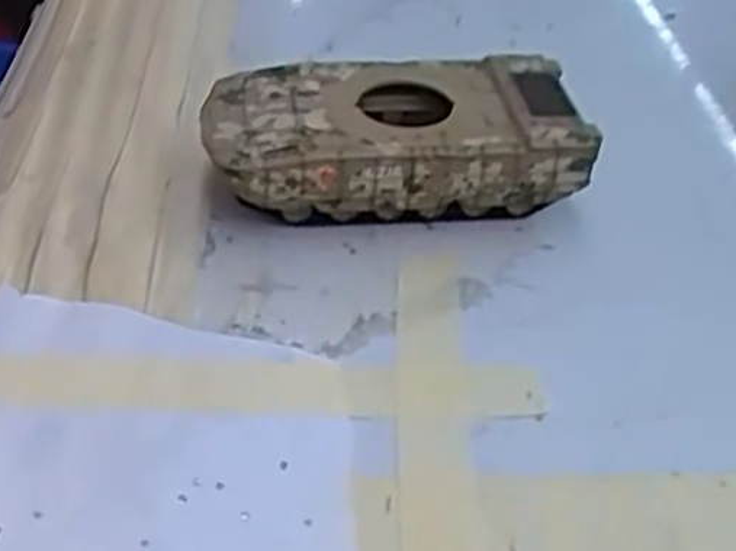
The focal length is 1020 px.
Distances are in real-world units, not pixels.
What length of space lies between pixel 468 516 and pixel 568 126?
11.0 centimetres

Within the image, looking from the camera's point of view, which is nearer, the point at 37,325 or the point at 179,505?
the point at 179,505

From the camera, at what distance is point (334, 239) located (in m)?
0.262

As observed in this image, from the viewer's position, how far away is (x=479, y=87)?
0.917 ft

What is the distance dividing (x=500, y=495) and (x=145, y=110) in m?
0.152

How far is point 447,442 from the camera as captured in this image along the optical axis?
21.2 cm

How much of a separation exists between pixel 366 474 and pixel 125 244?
87mm

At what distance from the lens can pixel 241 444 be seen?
0.670 ft

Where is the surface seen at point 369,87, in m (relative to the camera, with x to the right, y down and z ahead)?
(0.000, -0.052, 0.283)

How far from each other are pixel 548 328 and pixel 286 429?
72 millimetres

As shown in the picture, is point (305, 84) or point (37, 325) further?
point (305, 84)

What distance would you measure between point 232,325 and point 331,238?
4.1 cm

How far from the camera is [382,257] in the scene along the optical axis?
10.13 inches

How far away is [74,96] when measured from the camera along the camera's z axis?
28.9cm

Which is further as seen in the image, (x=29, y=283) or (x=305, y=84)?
(x=305, y=84)

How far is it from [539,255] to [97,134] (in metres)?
0.123

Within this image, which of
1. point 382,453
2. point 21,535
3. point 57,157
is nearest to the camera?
point 21,535

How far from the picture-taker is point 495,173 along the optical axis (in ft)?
0.843

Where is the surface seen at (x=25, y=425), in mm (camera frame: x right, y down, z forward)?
(-68, 30, 200)

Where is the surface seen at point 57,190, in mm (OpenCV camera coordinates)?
(-78, -21, 254)

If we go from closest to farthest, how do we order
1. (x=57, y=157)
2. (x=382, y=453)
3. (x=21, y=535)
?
(x=21, y=535)
(x=382, y=453)
(x=57, y=157)

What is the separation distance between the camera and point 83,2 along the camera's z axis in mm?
345

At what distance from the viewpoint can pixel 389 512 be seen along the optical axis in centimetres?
19.6
